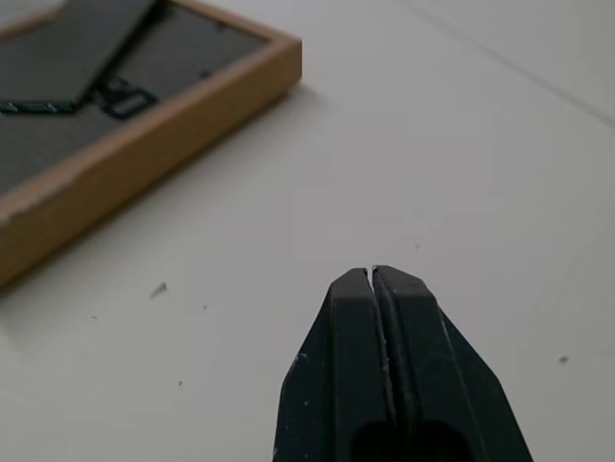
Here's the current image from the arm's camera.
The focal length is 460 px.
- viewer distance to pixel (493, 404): 6 centimetres
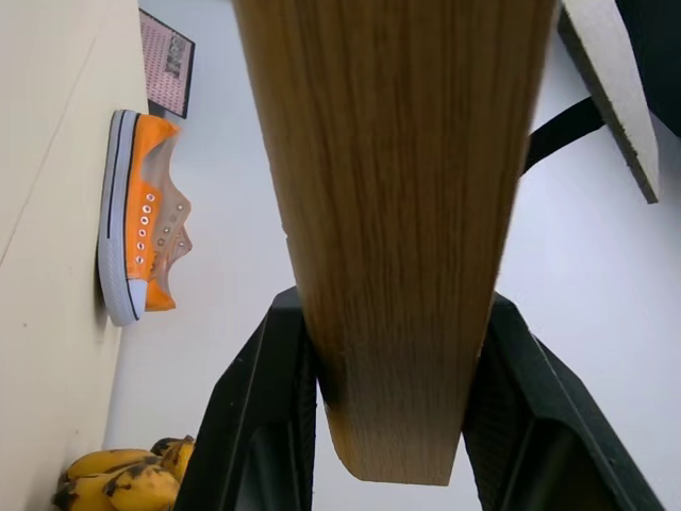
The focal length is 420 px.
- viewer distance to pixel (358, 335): 6 centimetres
